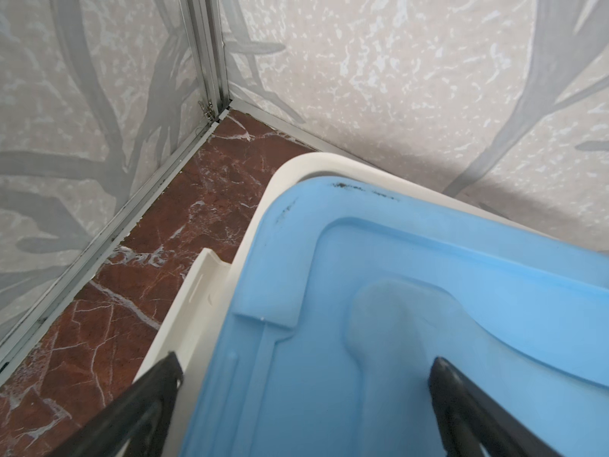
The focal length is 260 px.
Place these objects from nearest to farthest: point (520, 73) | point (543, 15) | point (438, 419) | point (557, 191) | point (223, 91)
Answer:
point (438, 419)
point (543, 15)
point (520, 73)
point (557, 191)
point (223, 91)

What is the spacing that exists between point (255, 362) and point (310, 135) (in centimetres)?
36.7

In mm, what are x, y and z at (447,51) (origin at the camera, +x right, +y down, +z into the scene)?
(144, -167, 259)

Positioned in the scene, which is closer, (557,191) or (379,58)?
(379,58)

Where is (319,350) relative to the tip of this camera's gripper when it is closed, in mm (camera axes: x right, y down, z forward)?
(7, -8, 3)

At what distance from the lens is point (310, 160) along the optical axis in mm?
157

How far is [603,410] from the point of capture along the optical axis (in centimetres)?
11.1

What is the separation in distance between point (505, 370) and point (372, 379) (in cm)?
6.1

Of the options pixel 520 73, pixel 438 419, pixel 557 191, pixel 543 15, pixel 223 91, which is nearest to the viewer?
pixel 438 419

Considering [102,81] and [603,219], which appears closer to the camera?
[102,81]

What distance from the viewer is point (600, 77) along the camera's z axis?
228mm

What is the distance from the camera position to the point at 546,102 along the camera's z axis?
258 millimetres

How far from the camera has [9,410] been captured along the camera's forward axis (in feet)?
0.704

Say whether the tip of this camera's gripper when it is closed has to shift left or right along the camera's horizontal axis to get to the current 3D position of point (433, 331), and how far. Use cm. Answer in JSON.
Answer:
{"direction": "right", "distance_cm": 5.5}

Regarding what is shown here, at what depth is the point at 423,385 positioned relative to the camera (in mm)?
98

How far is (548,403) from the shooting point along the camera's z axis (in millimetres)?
107

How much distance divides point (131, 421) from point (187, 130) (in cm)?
41.6

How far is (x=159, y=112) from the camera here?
341mm

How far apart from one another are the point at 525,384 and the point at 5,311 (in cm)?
43.2

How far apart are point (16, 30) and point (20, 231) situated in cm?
16.3

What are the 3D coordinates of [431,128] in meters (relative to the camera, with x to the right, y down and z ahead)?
(0.161, -0.119, 0.328)

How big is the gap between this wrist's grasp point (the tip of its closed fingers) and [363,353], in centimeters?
2.5

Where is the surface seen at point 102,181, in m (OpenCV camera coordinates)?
(-0.242, -0.053, 0.305)

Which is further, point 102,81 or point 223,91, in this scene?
point 223,91

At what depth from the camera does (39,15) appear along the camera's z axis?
193 mm

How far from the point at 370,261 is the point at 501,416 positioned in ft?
0.202

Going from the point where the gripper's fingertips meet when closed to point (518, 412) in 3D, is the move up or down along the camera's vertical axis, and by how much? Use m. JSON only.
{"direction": "down", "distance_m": 0.018}
